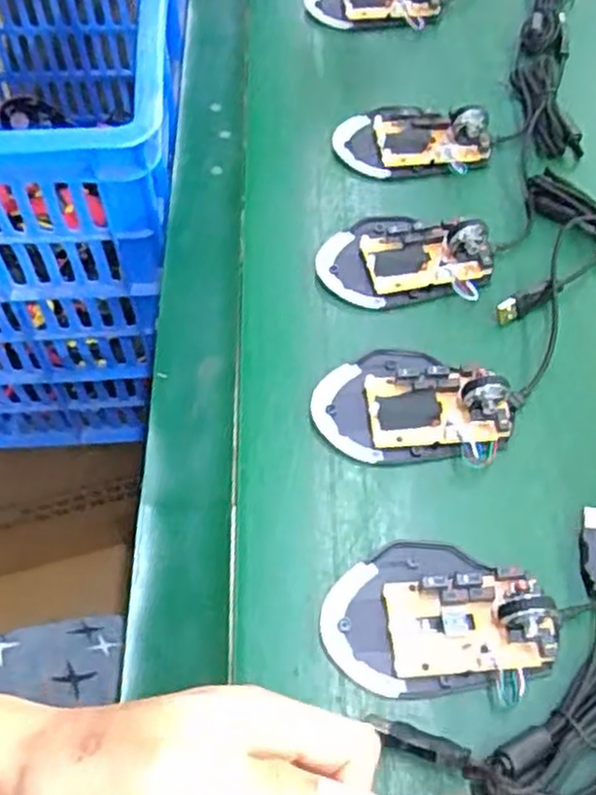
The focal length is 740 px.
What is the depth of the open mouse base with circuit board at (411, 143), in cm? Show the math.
Edge pixels: (331, 148), (489, 134)
True span ≈ 11.3 cm
Span in the image = √((489 - 331)² + (148 - 134)²) = 159 px
Distance from the camera = focal length × true span / span in the image = 740 × 11.3 / 159 = 52.6 cm
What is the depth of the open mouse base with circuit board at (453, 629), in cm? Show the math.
Edge pixels: (318, 621), (559, 621)
True span ≈ 11.6 cm
Span in the image = 559 - 318 = 241 px
Distance from the camera = focal length × true span / span in the image = 740 × 11.6 / 241 = 35.6 cm
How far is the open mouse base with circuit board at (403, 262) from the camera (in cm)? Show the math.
Edge pixels: (314, 262), (493, 262)
True span ≈ 11.5 cm
Span in the image = 493 - 314 = 179 px
Distance from the camera = focal length × true span / span in the image = 740 × 11.5 / 179 = 47.5 cm
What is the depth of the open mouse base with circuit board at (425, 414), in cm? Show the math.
Edge pixels: (309, 406), (515, 408)
True span ≈ 11.6 cm
Span in the image = √((515 - 309)² + (408 - 406)²) = 206 px
Distance from the camera = focal length × true span / span in the image = 740 × 11.6 / 206 = 41.7 cm
